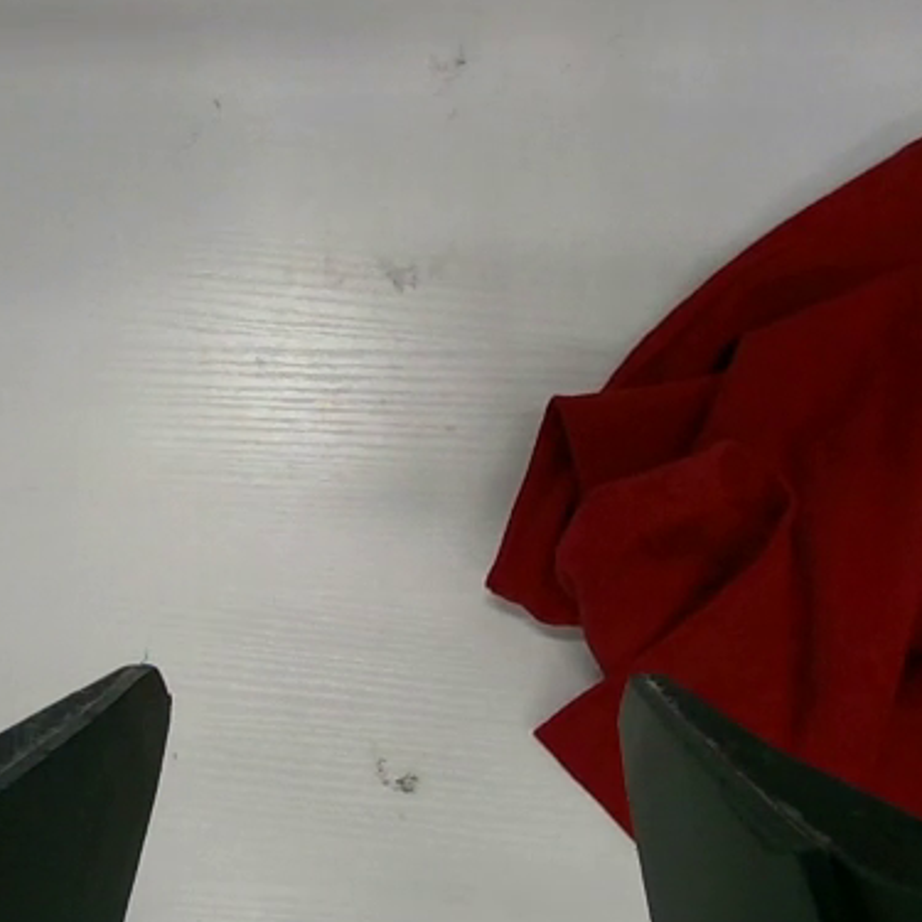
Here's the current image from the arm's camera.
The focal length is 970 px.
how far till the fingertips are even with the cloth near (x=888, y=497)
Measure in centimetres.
~13.2 cm
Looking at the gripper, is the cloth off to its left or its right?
right
